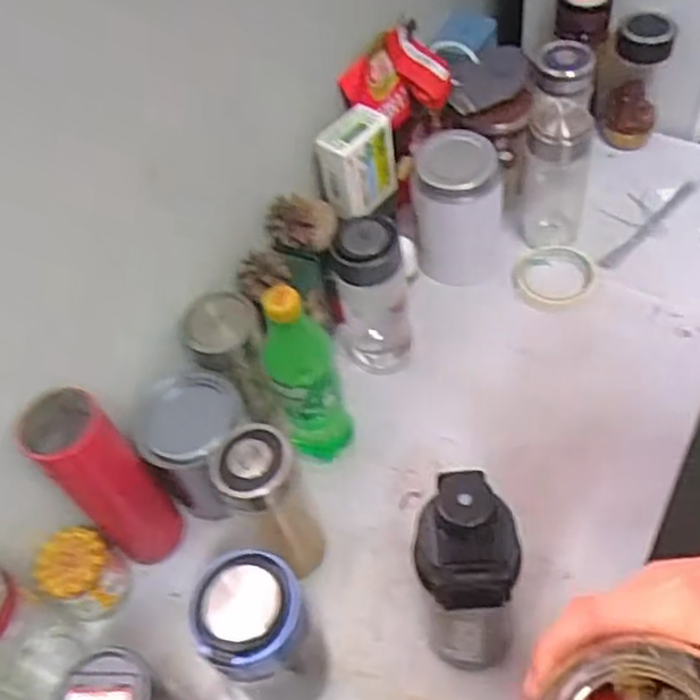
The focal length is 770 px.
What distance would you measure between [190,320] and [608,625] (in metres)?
0.492

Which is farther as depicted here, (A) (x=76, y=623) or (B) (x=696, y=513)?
(B) (x=696, y=513)

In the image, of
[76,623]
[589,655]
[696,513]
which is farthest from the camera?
[696,513]

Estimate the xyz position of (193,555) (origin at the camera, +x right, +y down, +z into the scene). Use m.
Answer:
(-0.147, 0.192, 0.744)

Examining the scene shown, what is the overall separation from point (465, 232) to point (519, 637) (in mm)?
441

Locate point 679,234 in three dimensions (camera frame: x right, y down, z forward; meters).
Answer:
(0.378, -0.134, 0.864)

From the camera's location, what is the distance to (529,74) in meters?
0.834

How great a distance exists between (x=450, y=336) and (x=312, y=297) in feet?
0.515

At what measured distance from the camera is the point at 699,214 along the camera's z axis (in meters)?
0.872

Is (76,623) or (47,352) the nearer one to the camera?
(76,623)

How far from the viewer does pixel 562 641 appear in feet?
1.013

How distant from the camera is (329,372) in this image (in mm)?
671

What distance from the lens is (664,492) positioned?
2.335ft

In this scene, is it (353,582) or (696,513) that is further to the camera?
(696,513)

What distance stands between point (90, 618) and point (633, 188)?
2.423 feet

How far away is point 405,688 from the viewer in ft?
2.154

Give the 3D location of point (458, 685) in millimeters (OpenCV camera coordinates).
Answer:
(91, 276, 655)

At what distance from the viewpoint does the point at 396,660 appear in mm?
663

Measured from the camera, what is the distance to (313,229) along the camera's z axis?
0.765 m

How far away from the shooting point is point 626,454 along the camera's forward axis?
2.436 ft

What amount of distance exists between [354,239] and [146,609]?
38.4 cm

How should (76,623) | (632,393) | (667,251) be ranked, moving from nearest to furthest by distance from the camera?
(76,623)
(632,393)
(667,251)

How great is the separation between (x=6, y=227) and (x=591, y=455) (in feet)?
2.103
